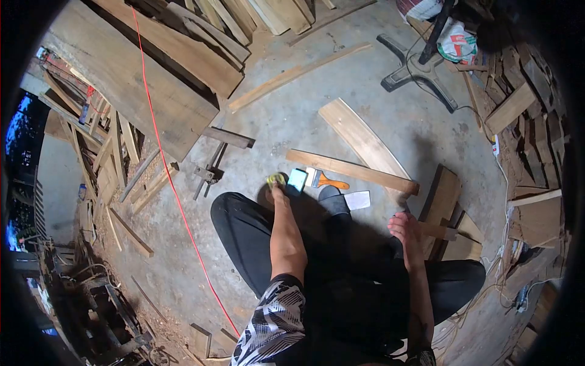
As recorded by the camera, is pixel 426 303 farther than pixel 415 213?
No

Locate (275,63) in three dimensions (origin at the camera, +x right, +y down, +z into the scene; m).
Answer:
(-0.083, -0.669, 0.861)

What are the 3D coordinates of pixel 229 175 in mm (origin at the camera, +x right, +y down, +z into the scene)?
(-276, -49, 824)

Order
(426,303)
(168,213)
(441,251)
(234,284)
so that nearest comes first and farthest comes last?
1. (426,303)
2. (441,251)
3. (234,284)
4. (168,213)

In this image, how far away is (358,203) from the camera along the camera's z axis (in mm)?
726

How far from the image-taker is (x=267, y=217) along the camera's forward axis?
1.707 ft

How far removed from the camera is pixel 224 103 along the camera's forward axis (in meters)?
0.87

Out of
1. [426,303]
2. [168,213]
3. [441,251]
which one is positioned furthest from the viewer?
[168,213]

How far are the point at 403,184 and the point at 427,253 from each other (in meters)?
0.34

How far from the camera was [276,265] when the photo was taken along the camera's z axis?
0.36 metres

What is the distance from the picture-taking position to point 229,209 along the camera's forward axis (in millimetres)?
479

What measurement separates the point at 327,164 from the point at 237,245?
470 mm

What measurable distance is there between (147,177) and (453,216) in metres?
1.70

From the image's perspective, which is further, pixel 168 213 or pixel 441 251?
pixel 168 213

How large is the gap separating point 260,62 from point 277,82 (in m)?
0.20

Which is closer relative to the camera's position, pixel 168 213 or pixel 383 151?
pixel 383 151

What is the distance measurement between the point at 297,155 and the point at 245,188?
0.27 meters

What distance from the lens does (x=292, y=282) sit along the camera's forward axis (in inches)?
11.70

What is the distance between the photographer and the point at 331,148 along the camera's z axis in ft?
2.52

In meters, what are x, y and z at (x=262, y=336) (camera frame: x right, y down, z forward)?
(-0.036, 0.191, 0.182)

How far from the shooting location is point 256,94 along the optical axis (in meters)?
0.86

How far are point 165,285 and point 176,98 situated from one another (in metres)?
1.05

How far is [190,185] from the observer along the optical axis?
2.810 feet
